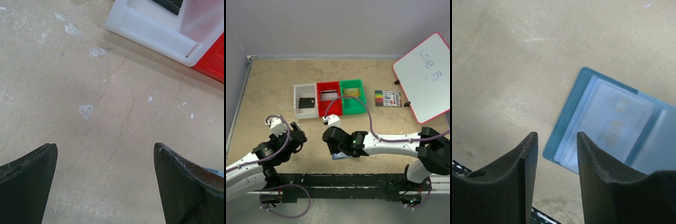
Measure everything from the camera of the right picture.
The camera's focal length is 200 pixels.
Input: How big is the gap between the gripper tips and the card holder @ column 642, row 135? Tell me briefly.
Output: The separation between the fingertips and the card holder @ column 642, row 135 measures 9.9 cm.
